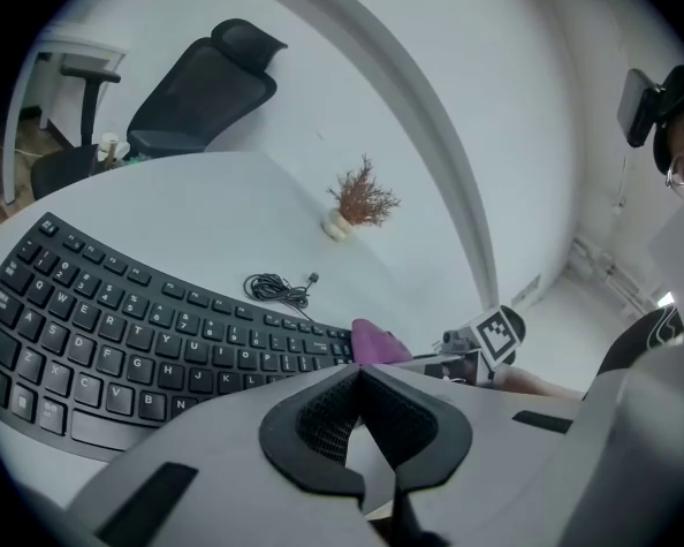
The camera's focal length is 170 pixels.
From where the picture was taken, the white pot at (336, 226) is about 57.5 cm away.
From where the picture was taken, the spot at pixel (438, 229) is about 102.3 cm away.
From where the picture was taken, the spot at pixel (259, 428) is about 4.4 cm away.
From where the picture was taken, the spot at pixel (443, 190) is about 87.4 cm away.
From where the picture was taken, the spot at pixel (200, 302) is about 11.2 cm away.
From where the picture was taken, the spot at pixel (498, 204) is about 80.4 cm away.
